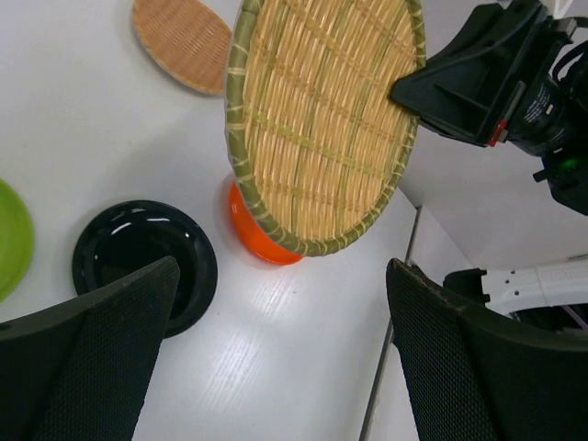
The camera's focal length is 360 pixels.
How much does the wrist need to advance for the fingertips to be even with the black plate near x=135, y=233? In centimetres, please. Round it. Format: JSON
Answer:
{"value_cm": 15}
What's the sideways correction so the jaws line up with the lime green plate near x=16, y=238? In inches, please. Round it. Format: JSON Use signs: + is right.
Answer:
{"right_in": -9}
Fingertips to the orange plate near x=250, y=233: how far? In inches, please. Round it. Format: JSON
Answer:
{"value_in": 13}
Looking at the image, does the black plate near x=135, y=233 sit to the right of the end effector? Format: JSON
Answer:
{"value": false}
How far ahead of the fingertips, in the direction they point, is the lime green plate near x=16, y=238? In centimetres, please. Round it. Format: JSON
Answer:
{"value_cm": 10}
